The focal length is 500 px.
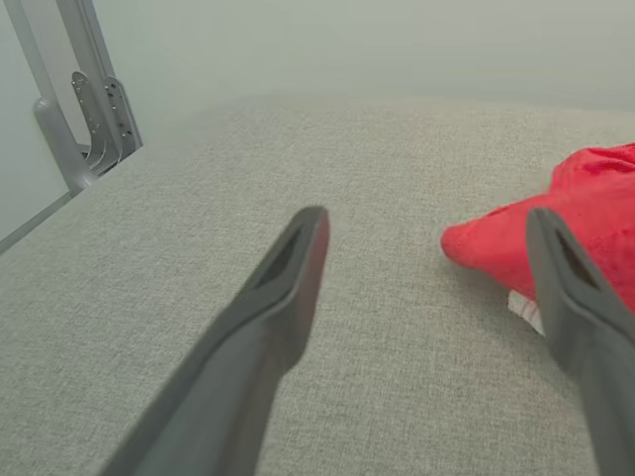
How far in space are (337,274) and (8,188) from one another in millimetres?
693

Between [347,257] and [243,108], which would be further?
[243,108]

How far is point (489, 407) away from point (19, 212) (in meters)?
0.799

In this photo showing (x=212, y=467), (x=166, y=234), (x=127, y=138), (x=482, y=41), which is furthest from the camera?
(x=127, y=138)

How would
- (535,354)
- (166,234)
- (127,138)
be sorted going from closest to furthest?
(535,354), (166,234), (127,138)

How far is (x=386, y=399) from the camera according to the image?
0.204 m

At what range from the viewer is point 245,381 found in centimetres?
7.5

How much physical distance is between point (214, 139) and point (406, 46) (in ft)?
1.364

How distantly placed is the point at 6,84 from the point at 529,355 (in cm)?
79.0

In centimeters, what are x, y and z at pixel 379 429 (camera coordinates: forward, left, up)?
(19.6, -2.5, -7.4)

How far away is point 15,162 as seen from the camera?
2.568 feet

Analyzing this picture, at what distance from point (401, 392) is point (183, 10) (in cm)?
74.3

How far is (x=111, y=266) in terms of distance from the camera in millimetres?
295

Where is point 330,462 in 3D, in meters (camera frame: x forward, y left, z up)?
(0.190, -0.006, -0.083)

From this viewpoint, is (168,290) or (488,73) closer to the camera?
(168,290)

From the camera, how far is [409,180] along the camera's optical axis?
32.0cm

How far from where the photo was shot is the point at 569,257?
8.5cm

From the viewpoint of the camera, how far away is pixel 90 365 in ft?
0.796

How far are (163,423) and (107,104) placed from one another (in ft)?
3.092

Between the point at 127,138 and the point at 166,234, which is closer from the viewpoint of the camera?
the point at 166,234

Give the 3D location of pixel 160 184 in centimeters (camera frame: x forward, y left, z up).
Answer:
(36.0, 10.5, 3.7)

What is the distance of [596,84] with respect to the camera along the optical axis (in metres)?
0.648

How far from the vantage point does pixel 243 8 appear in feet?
2.436
